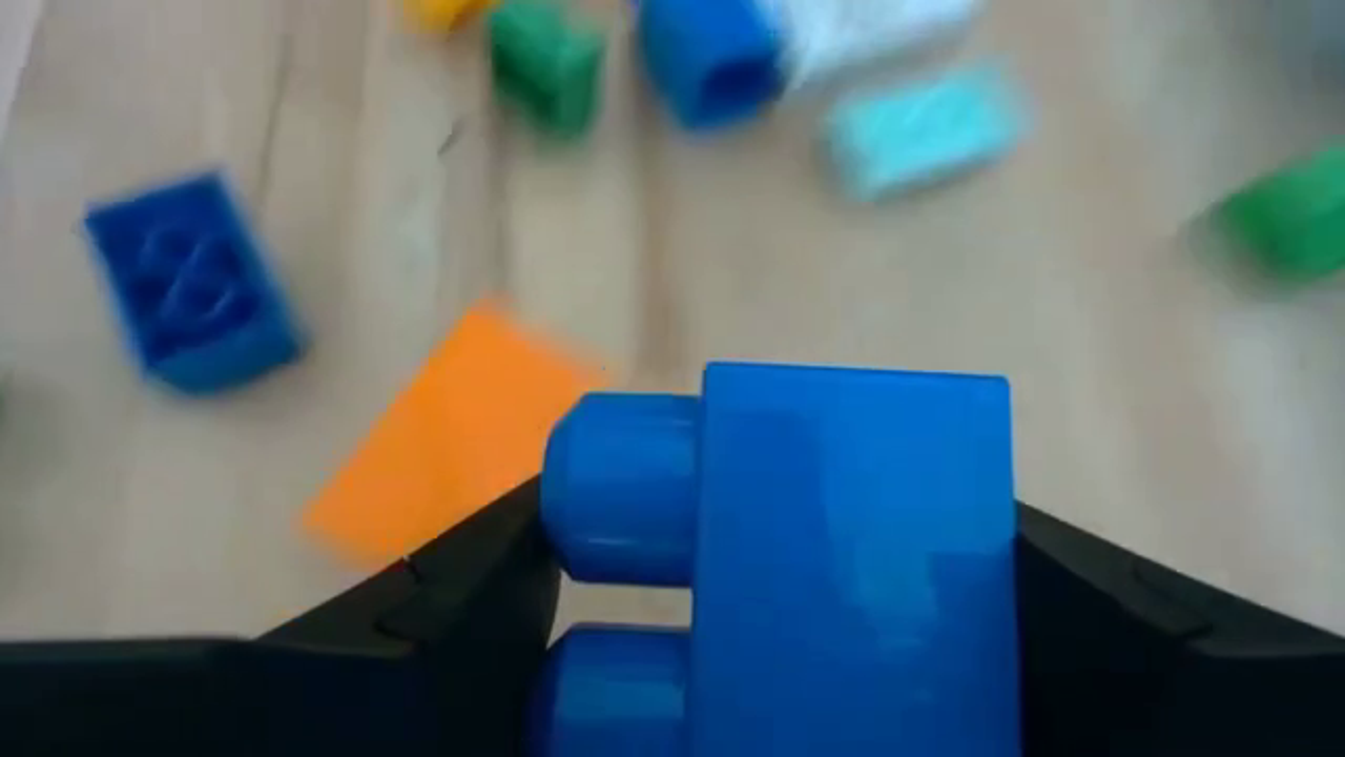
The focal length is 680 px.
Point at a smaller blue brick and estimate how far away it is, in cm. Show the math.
Pixel: (213, 333)
Edge pixels: (146, 191), (237, 385)
Span in the image = sqrt((237 - 146)^2 + (385 - 191)^2) = 214 px
True span ≈ 5.3 cm
Distance from the camera = focal length * true span / span in the image = 680 * 5.3 / 214 = 16.8 cm
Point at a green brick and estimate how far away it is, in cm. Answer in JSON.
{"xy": [549, 49], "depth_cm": 19.3}
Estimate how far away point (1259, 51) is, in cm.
29.9
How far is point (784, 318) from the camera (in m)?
0.211
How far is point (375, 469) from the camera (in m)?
0.145
